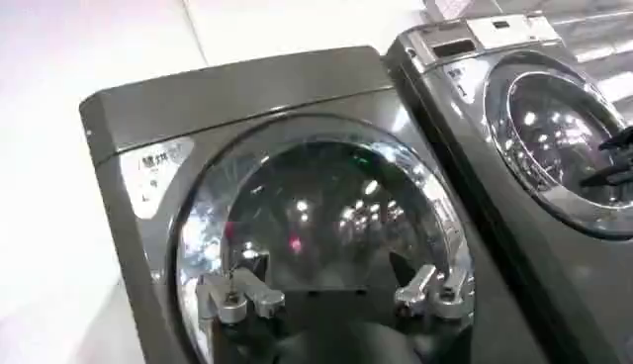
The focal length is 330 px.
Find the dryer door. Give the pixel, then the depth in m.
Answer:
[316,218], 0.657 m

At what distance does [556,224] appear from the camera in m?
0.783

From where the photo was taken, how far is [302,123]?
2.150ft

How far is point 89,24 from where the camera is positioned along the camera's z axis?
1.623 m

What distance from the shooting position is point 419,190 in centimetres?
67.5

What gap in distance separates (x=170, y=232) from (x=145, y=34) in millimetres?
1589

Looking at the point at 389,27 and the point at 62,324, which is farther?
the point at 389,27

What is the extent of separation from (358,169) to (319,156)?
89 mm

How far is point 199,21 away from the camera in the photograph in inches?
71.71

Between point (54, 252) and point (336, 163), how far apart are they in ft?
3.983

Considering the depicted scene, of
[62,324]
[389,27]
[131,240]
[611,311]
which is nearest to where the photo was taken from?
[131,240]

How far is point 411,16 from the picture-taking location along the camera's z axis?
7.890 feet

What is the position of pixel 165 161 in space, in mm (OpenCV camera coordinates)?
(-271, -44, 582)

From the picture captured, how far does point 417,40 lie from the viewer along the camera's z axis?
2.901 feet

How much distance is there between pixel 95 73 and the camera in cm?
153.7

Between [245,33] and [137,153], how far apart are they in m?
1.559

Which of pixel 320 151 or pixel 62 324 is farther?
pixel 62 324

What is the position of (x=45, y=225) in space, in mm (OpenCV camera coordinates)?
(-1054, 150, 1252)
